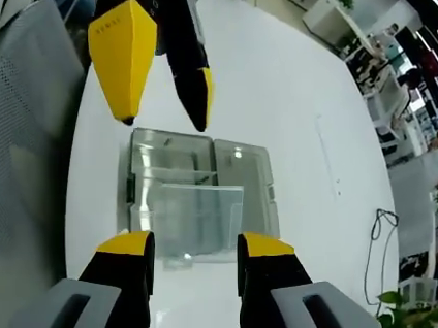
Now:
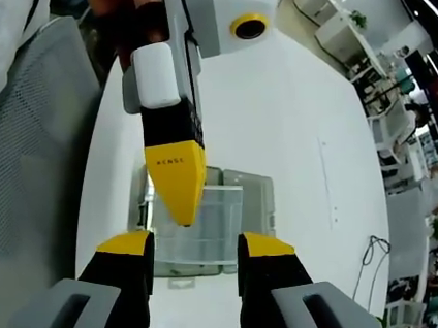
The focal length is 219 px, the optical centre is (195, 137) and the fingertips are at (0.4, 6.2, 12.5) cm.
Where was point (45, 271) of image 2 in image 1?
[36, 268]
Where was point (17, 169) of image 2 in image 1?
[1, 154]
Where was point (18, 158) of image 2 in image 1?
[2, 142]
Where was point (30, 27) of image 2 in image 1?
[11, 3]
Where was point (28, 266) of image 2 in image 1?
[17, 262]
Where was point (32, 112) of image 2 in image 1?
[17, 95]
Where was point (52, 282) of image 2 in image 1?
[50, 282]
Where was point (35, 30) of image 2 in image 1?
[17, 10]
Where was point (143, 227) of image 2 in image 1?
[132, 204]
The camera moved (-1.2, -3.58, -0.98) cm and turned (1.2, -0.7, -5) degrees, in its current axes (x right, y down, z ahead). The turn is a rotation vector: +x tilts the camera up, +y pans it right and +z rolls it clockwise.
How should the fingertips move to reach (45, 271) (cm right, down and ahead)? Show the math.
Same point in image 1: (36, 268)
Lens distortion: too large to triangulate
Depth by eye ≈ 17.9 cm
Right of the camera ≈ -18.0 cm
Down from the camera ≈ 16.2 cm
Offset = (right, down, depth) − fingertips = (-18.0, 16.2, 17.9) − (0.4, 6.2, 12.5) = (-18.4, 10.0, 5.4) cm
Between the fingers? no
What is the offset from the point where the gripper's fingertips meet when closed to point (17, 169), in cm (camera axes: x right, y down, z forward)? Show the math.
Same point in image 1: (1, 154)
Lens distortion: too large to triangulate
Depth by eye ≈ 17.5 cm
Right of the camera ≈ -19.2 cm
Down from the camera ≈ 3.5 cm
Offset = (right, down, depth) − fingertips = (-19.2, 3.5, 17.5) − (0.4, 6.2, 12.5) = (-19.6, -2.7, 5.0) cm
Between the fingers? no
